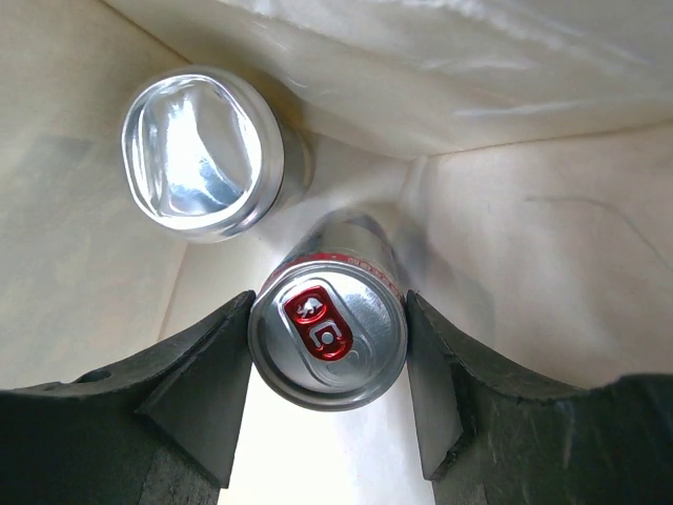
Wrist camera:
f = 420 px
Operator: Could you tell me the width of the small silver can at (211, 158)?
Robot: 5.2 centimetres
